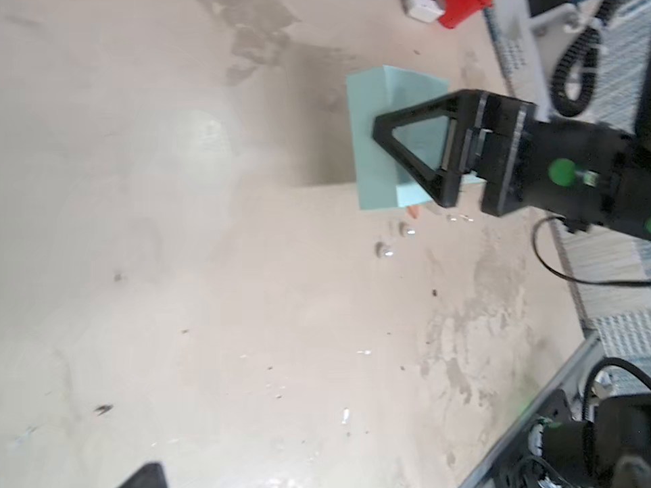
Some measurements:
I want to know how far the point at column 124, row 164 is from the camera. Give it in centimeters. The camera is 28.7 centimeters from the point at column 124, row 164.
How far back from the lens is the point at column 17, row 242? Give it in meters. The depth is 0.247 meters.
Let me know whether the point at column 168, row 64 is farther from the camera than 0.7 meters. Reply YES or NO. NO
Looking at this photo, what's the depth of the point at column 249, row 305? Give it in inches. Estimated at 12.5 inches.
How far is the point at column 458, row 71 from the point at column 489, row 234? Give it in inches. Close to 8.6 inches.
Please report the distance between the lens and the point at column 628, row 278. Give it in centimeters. It's about 65.2 centimeters away.
